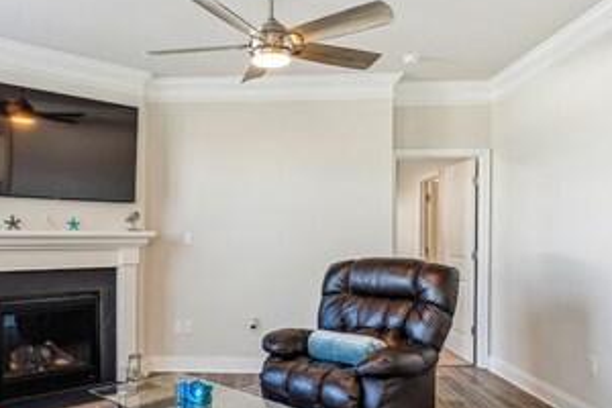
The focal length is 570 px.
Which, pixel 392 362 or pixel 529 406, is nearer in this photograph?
pixel 392 362

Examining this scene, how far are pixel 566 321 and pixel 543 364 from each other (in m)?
0.46

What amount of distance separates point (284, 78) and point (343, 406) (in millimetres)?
2838

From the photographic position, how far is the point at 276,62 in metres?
2.87

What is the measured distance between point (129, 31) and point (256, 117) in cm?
147

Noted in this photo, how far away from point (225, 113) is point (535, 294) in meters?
2.85

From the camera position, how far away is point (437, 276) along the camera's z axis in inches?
146

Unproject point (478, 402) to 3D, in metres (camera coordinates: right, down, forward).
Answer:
(1.22, 1.46, 4.27)

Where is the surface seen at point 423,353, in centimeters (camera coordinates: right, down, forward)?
(64, 86, 329)

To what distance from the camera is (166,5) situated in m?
3.37

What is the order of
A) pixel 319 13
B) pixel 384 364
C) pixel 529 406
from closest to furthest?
pixel 384 364
pixel 319 13
pixel 529 406

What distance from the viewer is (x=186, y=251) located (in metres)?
4.83

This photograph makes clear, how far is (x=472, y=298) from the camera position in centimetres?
541

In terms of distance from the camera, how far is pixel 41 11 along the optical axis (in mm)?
3377

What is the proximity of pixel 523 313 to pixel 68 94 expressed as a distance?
394 centimetres

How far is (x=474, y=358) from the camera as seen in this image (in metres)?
5.38

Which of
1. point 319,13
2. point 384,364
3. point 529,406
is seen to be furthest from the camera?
point 529,406

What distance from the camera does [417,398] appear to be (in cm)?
329

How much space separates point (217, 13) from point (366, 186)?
2763mm

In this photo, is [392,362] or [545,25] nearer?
[392,362]

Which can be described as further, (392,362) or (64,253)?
(64,253)

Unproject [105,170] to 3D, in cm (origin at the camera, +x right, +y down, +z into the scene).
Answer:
(-162, -26, 438)

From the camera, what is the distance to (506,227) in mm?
5038
